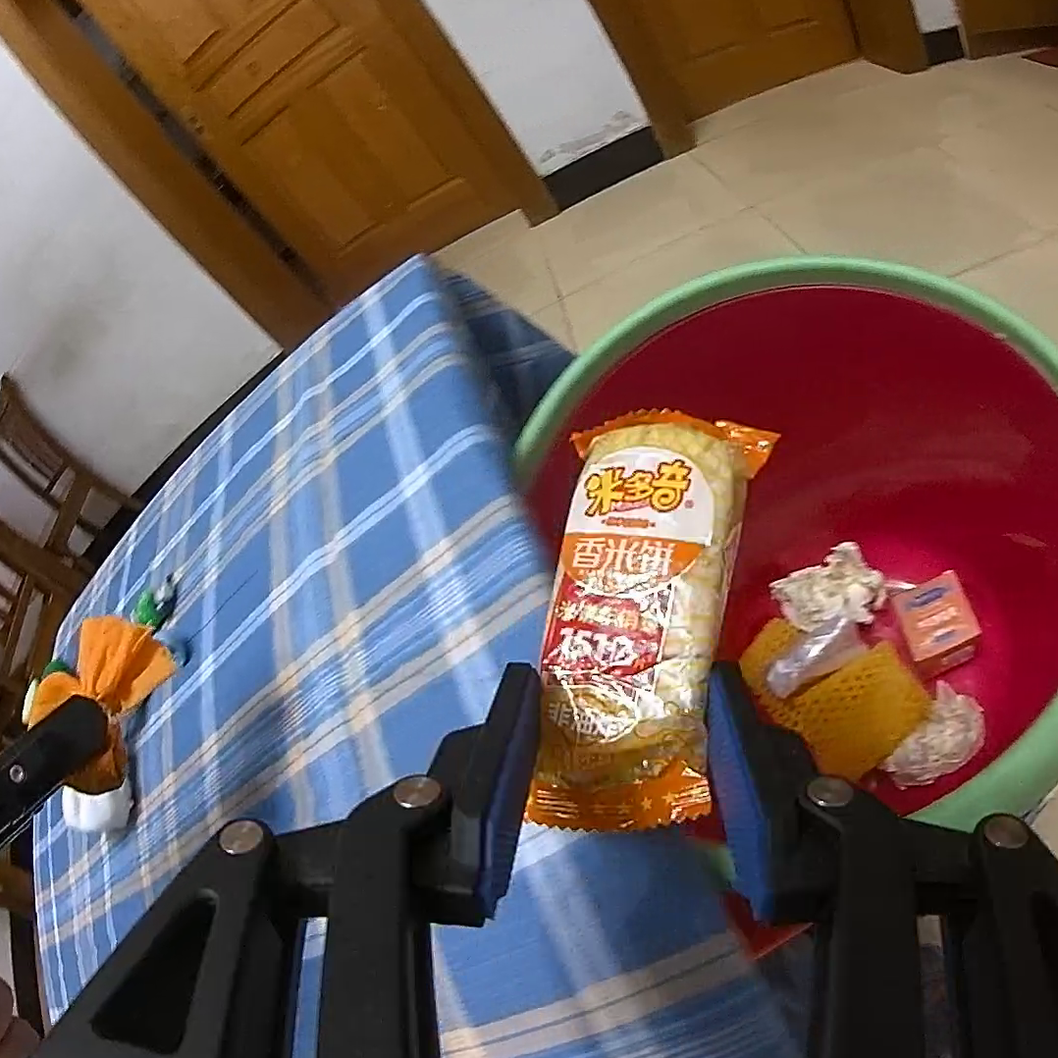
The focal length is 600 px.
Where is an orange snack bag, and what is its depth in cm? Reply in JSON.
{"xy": [646, 555], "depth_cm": 12.6}
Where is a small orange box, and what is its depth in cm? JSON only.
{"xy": [940, 631], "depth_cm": 32.3}
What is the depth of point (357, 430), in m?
0.28
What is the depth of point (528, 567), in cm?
18.5
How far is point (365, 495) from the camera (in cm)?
24.9
